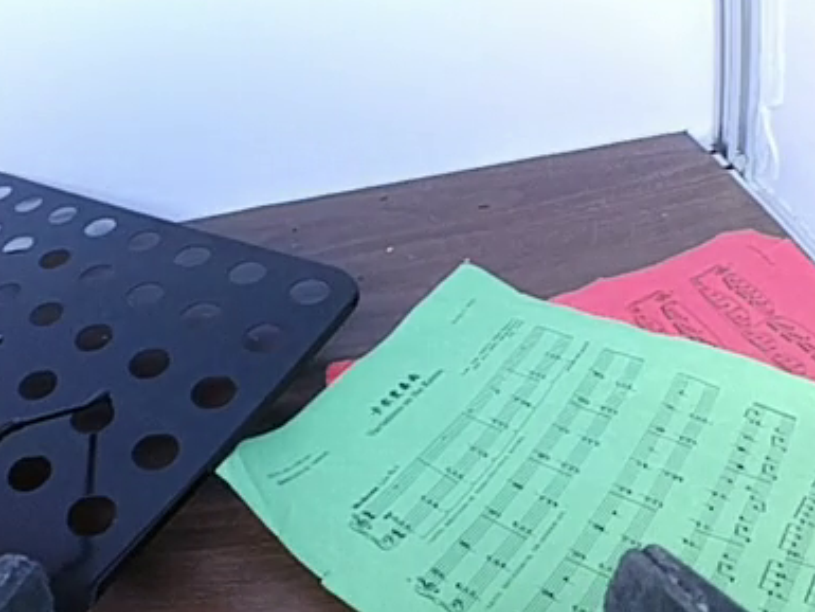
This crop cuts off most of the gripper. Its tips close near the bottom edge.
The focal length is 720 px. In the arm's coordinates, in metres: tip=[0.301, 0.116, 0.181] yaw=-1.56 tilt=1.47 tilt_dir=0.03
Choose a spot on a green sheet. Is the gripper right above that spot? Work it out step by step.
Green sheet: pixel (466, 486)
Spot straight below the gripper: below the picture
Gap right in the picture: about 0.027 m
Gap up in the picture: about 0.151 m
Picture right, in the arm's axes = (cos(yaw), sin(yaw)) = (cos(-1.56), sin(-1.56)) = (0.011, -1.000)
Picture up, in the arm's axes = (-sin(yaw), cos(yaw)) = (1.000, 0.011)
Move = gap right * picture right + gap up * picture up = 0.027 * (0.011, -1.000) + 0.151 * (1.000, 0.011) = (0.151, -0.025) m
Goal = tip + move = (0.301, 0.116) + (0.151, -0.025) = (0.452, 0.091) m
Distance to move = sqrt(0.151^2 + (-0.025)^2) = 0.153 m
Lined up (within 0.02 m)? 0.153 >= 0.02, so no
